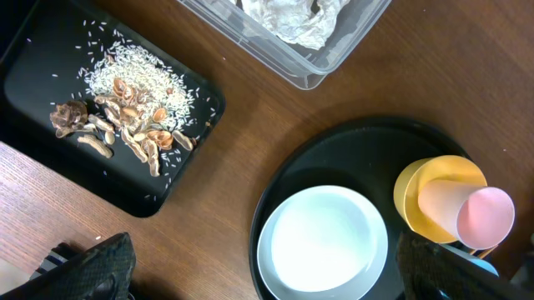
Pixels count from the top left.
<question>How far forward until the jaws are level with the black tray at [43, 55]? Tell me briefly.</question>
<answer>0.274 m more.</answer>
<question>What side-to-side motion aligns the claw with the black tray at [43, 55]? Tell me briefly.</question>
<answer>0.274 m to the left or so.</answer>
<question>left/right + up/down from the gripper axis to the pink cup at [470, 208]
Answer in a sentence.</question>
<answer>The gripper should go 0.238 m to the right and 0.128 m down.</answer>
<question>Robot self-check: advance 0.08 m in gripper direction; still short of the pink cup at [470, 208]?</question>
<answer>Yes.</answer>
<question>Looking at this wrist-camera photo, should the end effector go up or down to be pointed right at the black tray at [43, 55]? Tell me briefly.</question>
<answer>Should be up.</answer>
